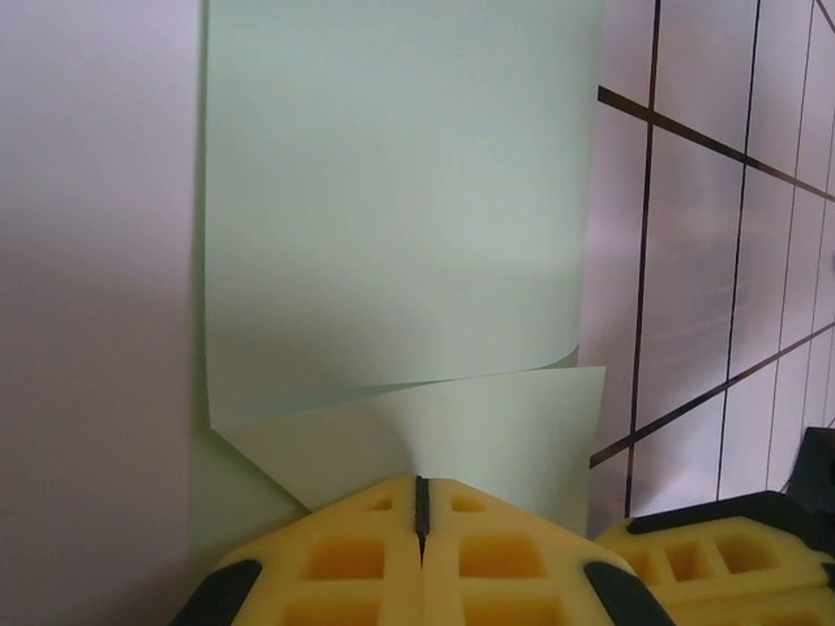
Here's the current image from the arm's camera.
Tell me the distance from the viewpoint to the paper at (x=398, y=146). (in centimeters) Reply in plain English. Answer: The estimated depth of the paper at (x=398, y=146) from the camera is 8.8 cm.
How do I reposition the tool tip sideways and up or down so it's aimed at the paper at (x=398, y=146)? (in centimeters) Reply in plain English. Answer: The sideways and vertical offset from the gripper's axis to the paper at (x=398, y=146) is 0.4 cm left and 5.9 cm up.
